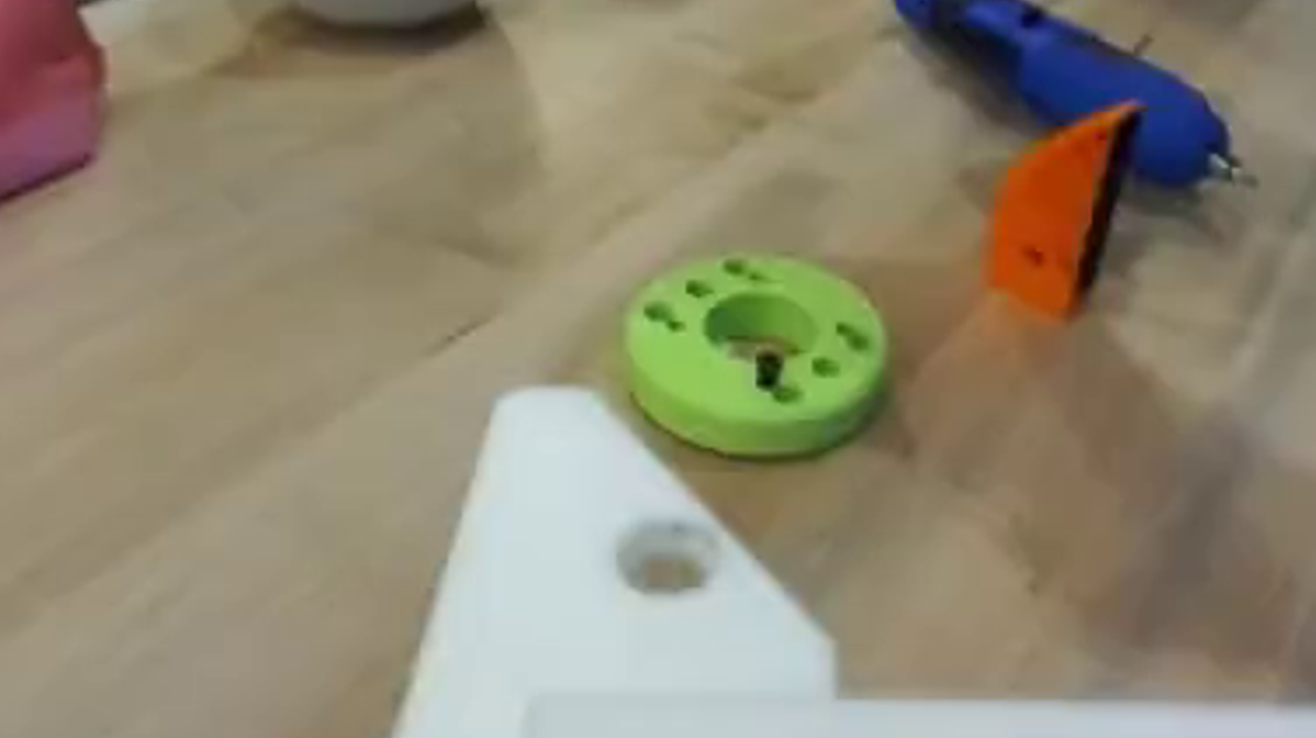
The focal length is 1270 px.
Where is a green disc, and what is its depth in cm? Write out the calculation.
Location: (750, 330)
Endpoints: (628, 356), (883, 356)
Size in the image = 883 - 628 = 255 px
Physical size ≈ 8.3 cm
Depth = focal length × physical size / size in the image = 1270 × 8.3 / 255 = 41.3 cm
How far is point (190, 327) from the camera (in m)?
0.430
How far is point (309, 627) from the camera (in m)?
0.336
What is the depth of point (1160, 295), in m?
0.499
